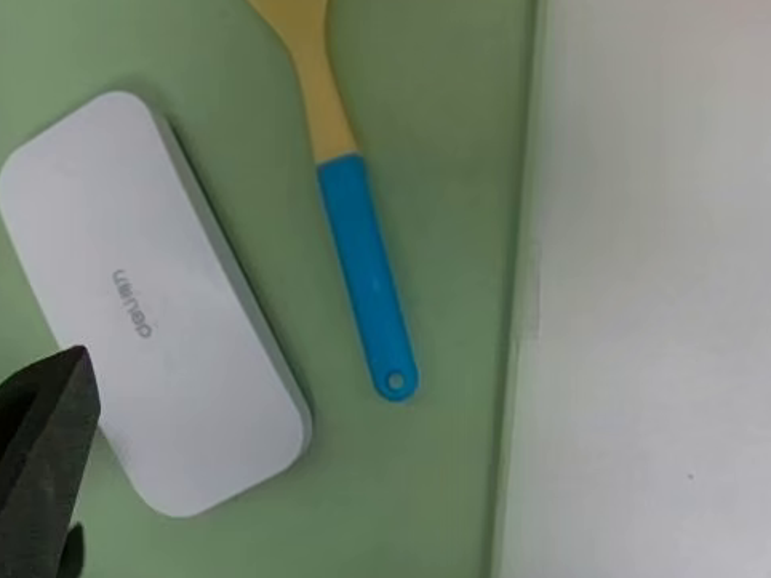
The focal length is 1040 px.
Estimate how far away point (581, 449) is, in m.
0.329
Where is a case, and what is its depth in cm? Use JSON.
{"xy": [147, 308], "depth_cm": 32.0}
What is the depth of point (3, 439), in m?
0.103
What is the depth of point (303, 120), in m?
0.337
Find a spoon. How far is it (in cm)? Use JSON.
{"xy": [333, 122], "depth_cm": 32.4}
